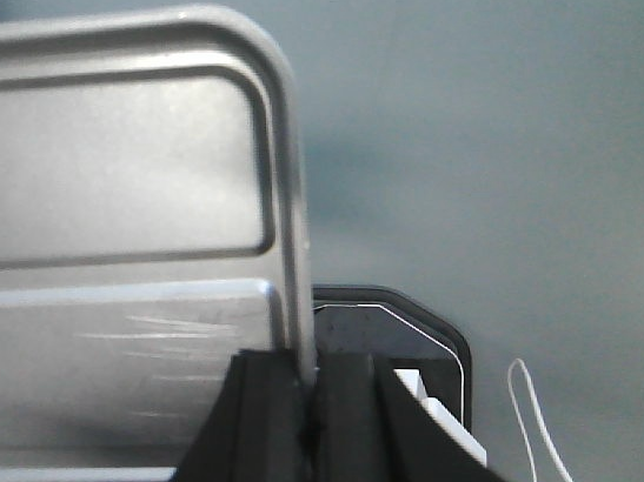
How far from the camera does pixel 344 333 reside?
2.759ft

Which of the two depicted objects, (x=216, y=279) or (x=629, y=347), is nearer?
(x=216, y=279)

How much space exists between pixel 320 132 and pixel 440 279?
32.2cm

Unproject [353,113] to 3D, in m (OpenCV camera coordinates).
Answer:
(0.054, -0.218, 0.991)

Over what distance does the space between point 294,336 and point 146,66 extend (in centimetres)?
6.1

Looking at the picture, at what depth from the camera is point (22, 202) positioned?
0.111m

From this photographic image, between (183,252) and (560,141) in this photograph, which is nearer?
(183,252)

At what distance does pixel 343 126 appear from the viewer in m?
0.993

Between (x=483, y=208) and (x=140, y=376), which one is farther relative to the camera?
(x=483, y=208)

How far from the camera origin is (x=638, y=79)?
3.297 feet

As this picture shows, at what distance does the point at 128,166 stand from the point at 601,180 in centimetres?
103.4

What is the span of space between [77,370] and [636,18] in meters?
1.126

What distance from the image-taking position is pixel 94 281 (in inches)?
4.52

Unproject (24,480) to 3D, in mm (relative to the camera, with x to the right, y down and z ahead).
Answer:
(-64, 52, 125)

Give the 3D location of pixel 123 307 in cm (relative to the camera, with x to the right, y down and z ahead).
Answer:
(-4.0, 1.3, 11.6)

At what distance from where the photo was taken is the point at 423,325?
0.839m

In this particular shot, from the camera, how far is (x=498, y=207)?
97.9 centimetres

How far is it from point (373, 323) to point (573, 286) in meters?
0.383

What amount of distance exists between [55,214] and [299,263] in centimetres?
4.8

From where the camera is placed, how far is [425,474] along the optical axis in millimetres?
76

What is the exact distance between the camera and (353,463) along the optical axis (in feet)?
0.281
